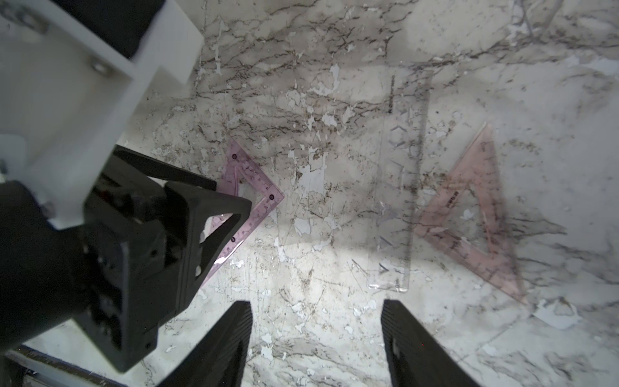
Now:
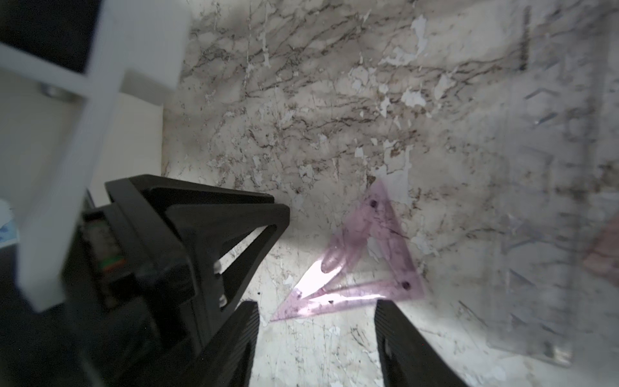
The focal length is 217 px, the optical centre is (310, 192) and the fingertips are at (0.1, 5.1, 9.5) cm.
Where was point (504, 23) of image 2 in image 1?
[382, 82]
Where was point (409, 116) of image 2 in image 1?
[326, 132]
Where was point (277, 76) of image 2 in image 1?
[227, 84]
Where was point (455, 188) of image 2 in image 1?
[352, 184]
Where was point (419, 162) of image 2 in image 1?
[331, 165]
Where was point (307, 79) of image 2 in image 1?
[253, 92]
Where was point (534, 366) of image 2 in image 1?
[390, 295]
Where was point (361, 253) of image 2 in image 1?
[289, 230]
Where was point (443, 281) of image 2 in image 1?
[343, 247]
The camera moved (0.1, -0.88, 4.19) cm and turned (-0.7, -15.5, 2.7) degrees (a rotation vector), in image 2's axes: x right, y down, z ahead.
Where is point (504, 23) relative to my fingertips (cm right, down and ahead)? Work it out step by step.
In image 1: (382, 82)
Lens distortion: small
Without the rotation = (382, 82) rotated by (0.7, 15.5, -2.7) degrees = (450, 58)
Disparity in x = 450 - 504 = -54 px
Pixels from centre = 450 - 310 = 140 px
Depth = (focal length * move right - pixels from centre * move ahead) / disparity = (217 * 0.1 - 140 * 4.19) / (-54) = (21.7 - 586.6) / (-54) = -564.9 / (-54) = 10.5 cm
Right of the camera ~ 9.4 cm
Down from the camera ~ -7.7 cm
From the fingertips = (right, down, depth) - fingertips = (9.4, -7.7, 10.5) - (0.1, 5.1, 9.5) = (9.3, -12.8, 1.0) cm
Between the fingers? no
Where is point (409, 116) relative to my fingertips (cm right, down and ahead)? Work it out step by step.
In image 1: (326, 132)
Lens distortion: small
Without the rotation = (326, 132) rotated by (0.7, 15.5, -2.7) degrees = (385, 123)
Disparity in x = 385 - 409 = -24 px
Pixels from centre = 385 - 310 = 75 px
Depth = (focal length * move right - pixels from centre * move ahead) / disparity = (217 * 0.1 - 75 * 4.19) / (-24) = (21.7 - 314.25) / (-24) = -292.55 / (-24) = 12.2 cm
Right of the camera ~ 5.5 cm
Down from the camera ~ -4.0 cm
From the fingertips = (right, down, depth) - fingertips = (5.5, -4.0, 12.2) - (0.1, 5.1, 9.5) = (5.4, -9.1, 2.7) cm
Between the fingers? no
